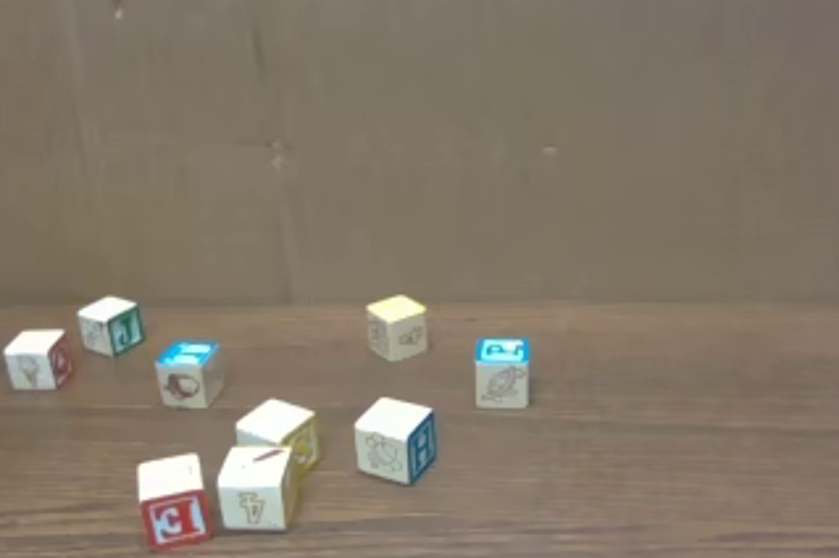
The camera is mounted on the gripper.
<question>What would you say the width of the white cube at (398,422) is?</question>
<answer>4.1 cm.</answer>
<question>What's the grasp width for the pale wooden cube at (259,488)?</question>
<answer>3.9 cm.</answer>
